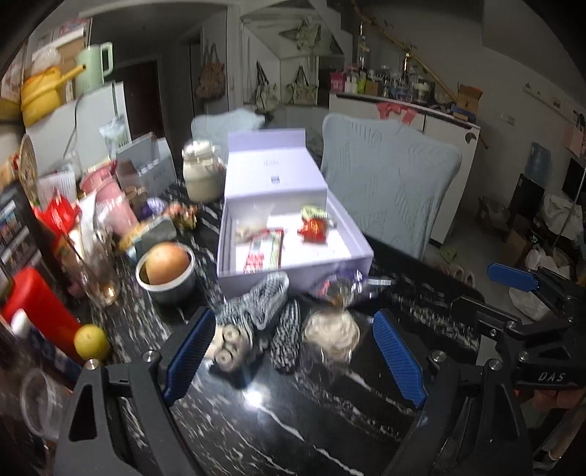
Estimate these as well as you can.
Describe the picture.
Black robot grippers with blue pads reach over a cluttered dark table holding an open box, wrapped items and a bowl, with covered chairs and a kitchen-like room behind.
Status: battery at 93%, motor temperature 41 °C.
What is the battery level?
The battery is at 93%.
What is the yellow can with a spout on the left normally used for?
Watering plants.
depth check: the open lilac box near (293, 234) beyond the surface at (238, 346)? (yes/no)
Yes.
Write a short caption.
A robot at work over a crowded dark tabletop.
